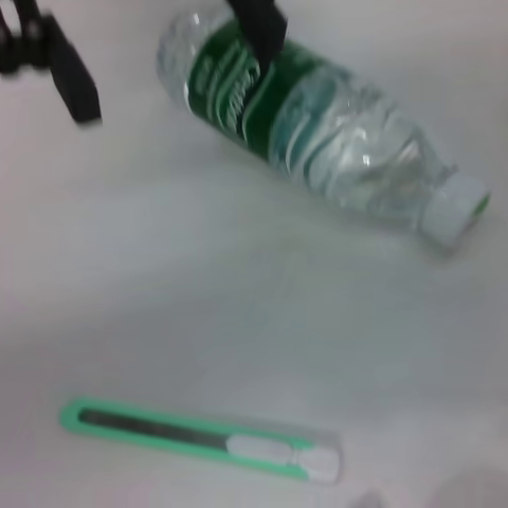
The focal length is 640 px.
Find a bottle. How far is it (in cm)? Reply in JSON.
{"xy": [323, 126], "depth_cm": 28.5}
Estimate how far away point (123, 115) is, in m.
0.370
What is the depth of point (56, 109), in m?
0.377
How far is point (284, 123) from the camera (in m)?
0.291
